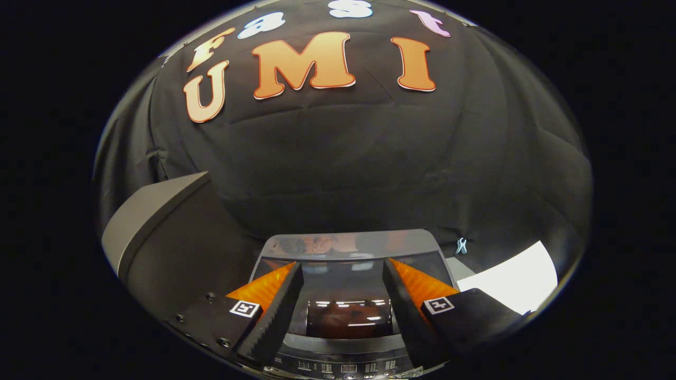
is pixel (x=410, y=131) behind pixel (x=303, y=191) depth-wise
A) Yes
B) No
B
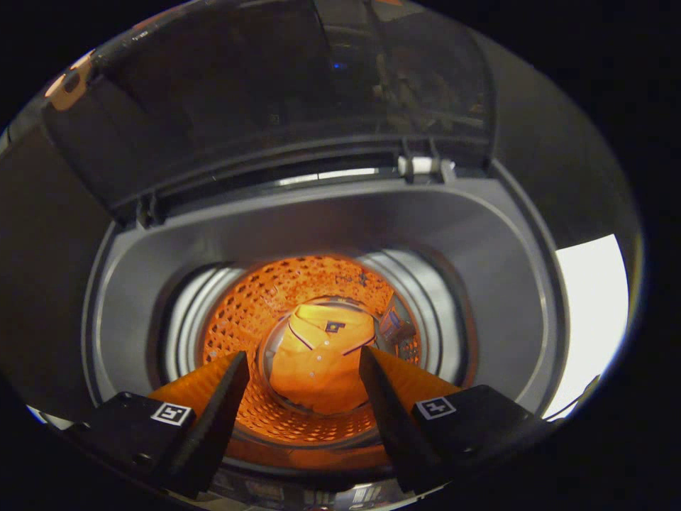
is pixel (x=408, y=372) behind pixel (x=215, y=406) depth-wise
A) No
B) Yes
B
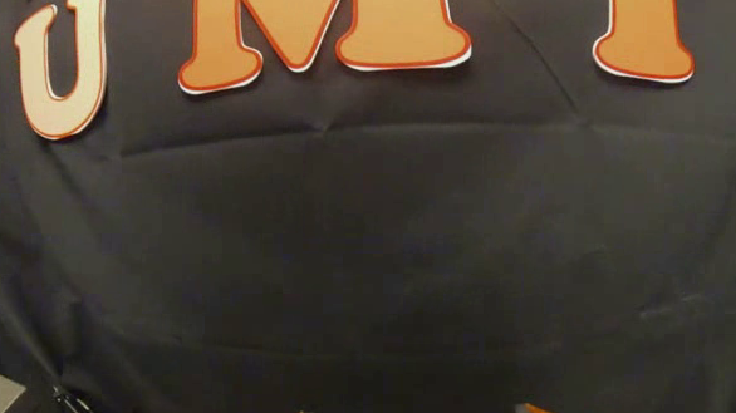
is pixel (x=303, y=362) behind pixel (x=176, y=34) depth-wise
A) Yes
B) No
A
